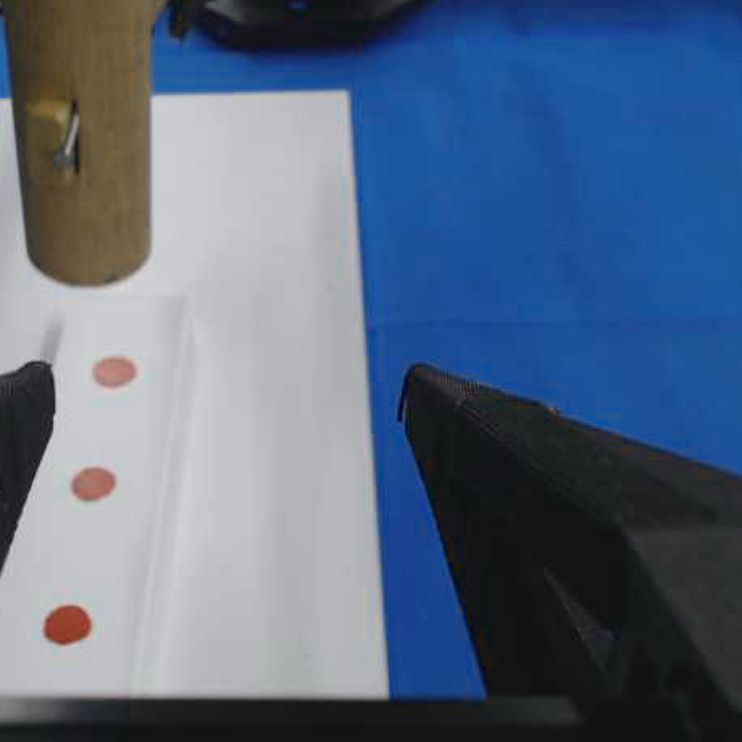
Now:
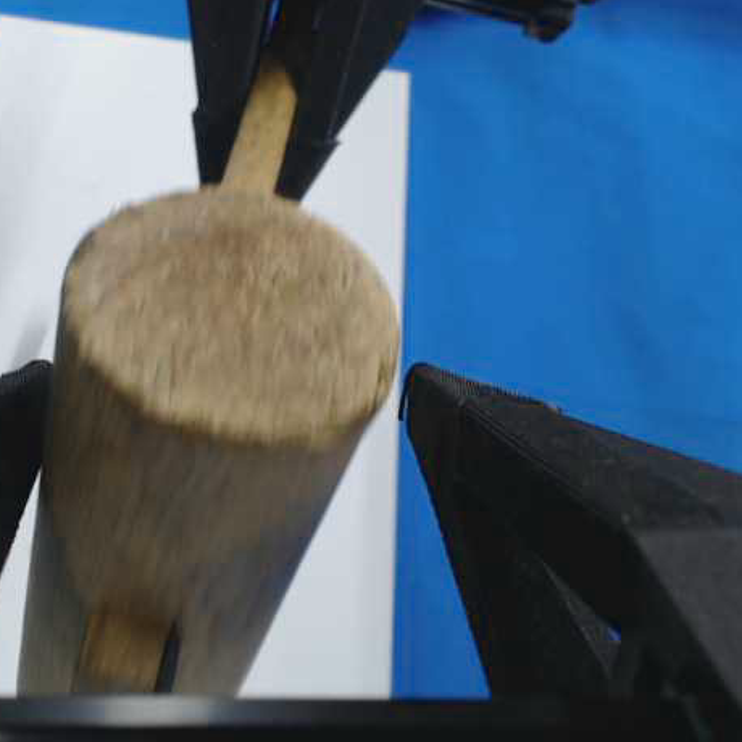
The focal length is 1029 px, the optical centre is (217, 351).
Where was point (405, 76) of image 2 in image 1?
[346, 92]
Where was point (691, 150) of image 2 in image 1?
[599, 115]
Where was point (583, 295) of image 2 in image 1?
[515, 243]
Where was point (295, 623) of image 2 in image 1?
[295, 521]
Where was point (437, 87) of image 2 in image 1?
[373, 99]
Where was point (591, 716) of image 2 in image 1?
on the gripper
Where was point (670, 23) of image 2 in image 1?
[572, 16]
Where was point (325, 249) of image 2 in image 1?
moved
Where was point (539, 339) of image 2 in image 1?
[481, 282]
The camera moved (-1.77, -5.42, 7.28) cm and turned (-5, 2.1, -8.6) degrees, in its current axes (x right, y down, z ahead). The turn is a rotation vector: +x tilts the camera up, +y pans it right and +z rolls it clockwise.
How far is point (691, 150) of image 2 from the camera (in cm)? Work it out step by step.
In image 1: (599, 115)
Lens distortion: small
Without the rotation = (599, 115) rotated by (5, -2.1, 8.6) degrees = (602, 81)
Disparity in x = 602 - 691 = -89 px
Pixels from centre = 602 - 217 = 385 px
Depth = (focal length * move right - pixels from centre * move ahead) / disparity = (1029 * (-1.77) - 385 * 7.28) / (-89) = (-1821.33 - 2802.8) / (-89) = -4624.13 / (-89) = 52.0 cm
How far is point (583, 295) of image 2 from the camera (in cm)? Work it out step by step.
In image 1: (515, 243)
Lens distortion: small
Without the rotation = (515, 243) rotated by (5, -2.1, 8.6) degrees = (497, 196)
Disparity in y = 196 - 295 = -99 px
Pixels from centre = 196 - 351 = -155 px
Depth = (focal length * move down - pixels from centre * move ahead) / disparity = (1029 * (-5.42) - (-155) * 7.28) / (-99) = (-5577.18 - (-1128.4)) / (-99) = -4448.78 / (-99) = 44.9 cm
